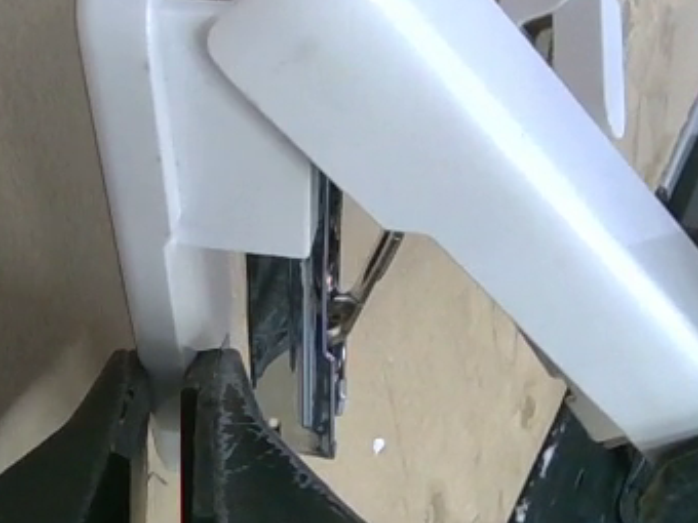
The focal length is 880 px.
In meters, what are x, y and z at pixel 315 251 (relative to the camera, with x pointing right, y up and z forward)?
(-0.006, 0.002, 0.134)

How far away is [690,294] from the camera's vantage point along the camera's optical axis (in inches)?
4.75

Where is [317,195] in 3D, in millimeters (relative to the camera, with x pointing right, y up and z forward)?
(-5, 9, 117)

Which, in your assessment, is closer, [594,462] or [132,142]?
[132,142]

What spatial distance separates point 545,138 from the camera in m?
0.104

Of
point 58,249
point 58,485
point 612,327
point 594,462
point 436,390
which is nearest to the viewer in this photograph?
point 58,485

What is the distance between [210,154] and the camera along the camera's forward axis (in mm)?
108

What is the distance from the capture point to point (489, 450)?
0.322m

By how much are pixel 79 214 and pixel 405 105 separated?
84 mm

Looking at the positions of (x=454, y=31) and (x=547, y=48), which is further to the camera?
(x=547, y=48)

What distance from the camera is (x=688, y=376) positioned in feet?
0.391

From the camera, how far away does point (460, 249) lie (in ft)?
0.355

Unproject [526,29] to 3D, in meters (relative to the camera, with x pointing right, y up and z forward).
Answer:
(0.057, 0.076, 0.295)

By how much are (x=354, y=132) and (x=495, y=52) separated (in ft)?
0.062

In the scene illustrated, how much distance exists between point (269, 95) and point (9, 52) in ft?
0.228

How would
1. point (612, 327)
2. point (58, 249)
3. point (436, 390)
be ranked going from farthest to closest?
point (436, 390), point (58, 249), point (612, 327)

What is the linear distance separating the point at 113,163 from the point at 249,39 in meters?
0.026

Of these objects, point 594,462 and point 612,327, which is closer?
point 612,327

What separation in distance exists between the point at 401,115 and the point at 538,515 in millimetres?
291

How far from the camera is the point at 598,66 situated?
0.915 ft

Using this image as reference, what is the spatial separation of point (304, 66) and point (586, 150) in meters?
0.038

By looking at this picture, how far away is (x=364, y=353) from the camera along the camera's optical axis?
0.807ft

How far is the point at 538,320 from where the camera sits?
11.4 cm
